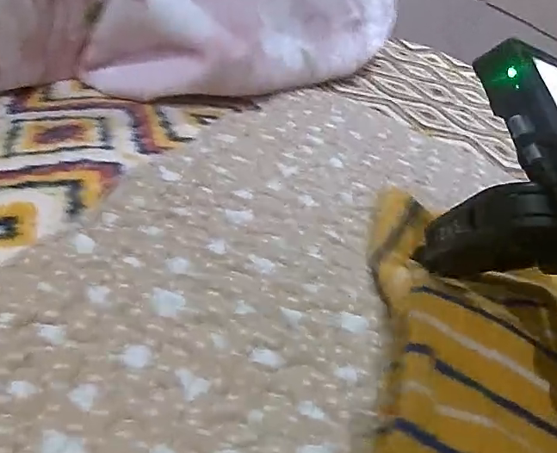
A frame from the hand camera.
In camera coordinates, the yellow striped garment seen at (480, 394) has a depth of 22.0 cm.
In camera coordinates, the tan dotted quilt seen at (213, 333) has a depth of 22.9 cm.
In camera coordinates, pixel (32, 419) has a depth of 16.0 cm.
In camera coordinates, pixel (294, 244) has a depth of 31.2 cm.
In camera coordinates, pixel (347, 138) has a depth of 51.7 cm.
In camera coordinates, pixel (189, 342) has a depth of 21.8 cm.
